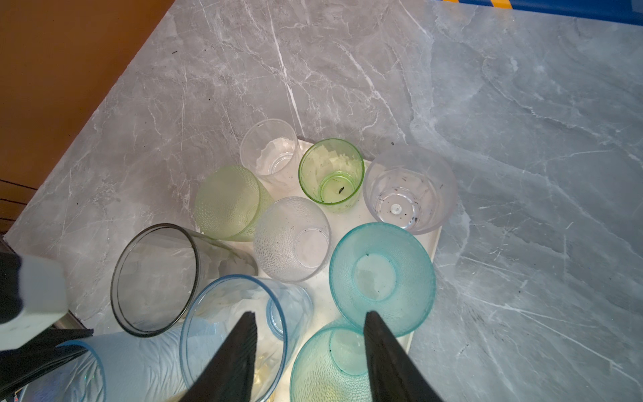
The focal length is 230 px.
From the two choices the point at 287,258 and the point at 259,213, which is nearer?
the point at 287,258

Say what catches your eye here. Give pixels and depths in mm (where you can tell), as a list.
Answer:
- frosted green glass [228,202]
- small clear glass [271,149]
- bright green glass [331,174]
- dotted clear glass [292,240]
- wide frosted cup [410,193]: 289 mm
- grey marble tabletop [521,139]: 294 mm

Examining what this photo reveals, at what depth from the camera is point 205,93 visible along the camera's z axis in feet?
1.44

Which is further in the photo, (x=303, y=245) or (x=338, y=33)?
(x=338, y=33)

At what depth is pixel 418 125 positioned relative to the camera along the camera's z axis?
329 millimetres

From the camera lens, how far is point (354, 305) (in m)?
0.17

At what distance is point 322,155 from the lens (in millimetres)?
278

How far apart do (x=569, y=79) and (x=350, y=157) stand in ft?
1.06

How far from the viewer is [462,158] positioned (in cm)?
30.3

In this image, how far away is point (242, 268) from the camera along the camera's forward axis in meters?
0.26

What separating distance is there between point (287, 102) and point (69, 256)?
45.5cm

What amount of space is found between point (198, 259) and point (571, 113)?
464 millimetres

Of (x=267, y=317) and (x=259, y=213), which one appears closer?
(x=259, y=213)

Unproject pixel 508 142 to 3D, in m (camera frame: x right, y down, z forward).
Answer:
(0.257, -0.064, 0.297)

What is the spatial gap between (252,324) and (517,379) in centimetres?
29.8

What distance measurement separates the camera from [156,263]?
20.9cm

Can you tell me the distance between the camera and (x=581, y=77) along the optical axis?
0.989 feet

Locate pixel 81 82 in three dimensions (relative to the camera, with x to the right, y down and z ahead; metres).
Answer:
(-0.499, -0.225, 0.485)
